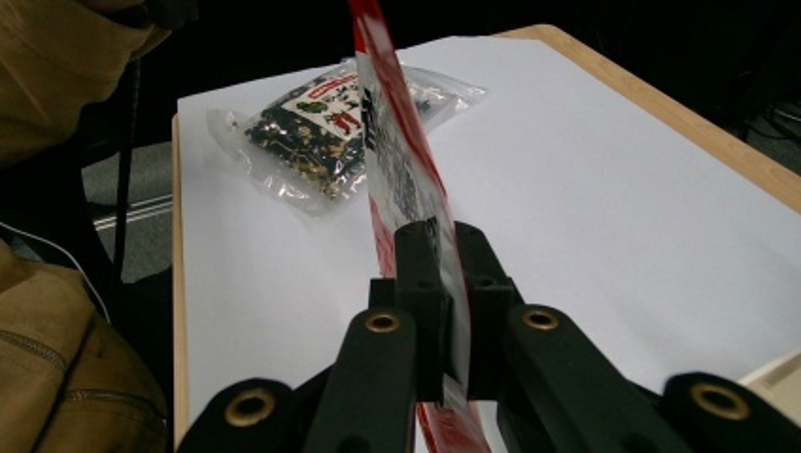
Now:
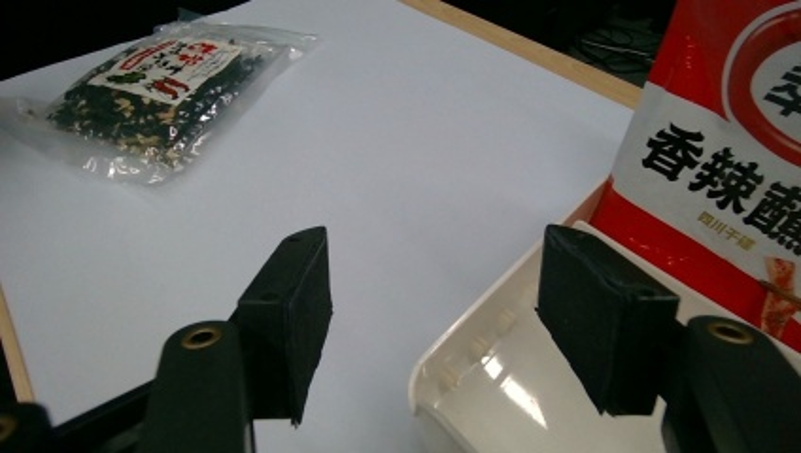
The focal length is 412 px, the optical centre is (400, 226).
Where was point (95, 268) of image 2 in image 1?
[252, 280]
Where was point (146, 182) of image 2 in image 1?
[307, 208]
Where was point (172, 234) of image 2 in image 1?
[319, 265]
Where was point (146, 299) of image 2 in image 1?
[287, 322]
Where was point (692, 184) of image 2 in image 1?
out of view
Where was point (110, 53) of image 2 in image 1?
[304, 79]
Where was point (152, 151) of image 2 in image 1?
[318, 181]
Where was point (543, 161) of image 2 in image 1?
[712, 286]
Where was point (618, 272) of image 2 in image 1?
on the gripper
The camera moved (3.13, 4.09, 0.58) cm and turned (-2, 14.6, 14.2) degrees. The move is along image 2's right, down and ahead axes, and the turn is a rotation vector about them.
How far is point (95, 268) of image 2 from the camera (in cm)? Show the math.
Same point in image 1: (252, 280)
Lens distortion: small
Corrected for the turn = (252, 280) rotated by (2, -14.6, -14.2) degrees = (140, 325)
Shift in y = 325 − 268 = 57 px
Pixels from centre = 325 − 226 = 99 px
Depth = (focal length × move down − pixels from centre × move ahead) / shift = (412 × 4.09 − 99 × 0.58) / 57 = (1685.08 − 57.42) / 57 = 1627.66 / 57 = 28.6 cm
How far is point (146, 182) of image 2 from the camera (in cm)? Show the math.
Same point in image 1: (307, 208)
Lens distortion: small
Corrected for the turn = (307, 208) rotated by (2, -14.6, -14.2) degrees = (184, 231)
Shift in y = 231 − 182 = 49 px
Pixels from centre = 231 − 226 = 5 px
Depth = (focal length × move down − pixels from centre × move ahead) / shift = (412 × 4.09 − 5 × 0.58) / 49 = (1685.08 − 2.9) / 49 = 1682.18 / 49 = 34.3 cm
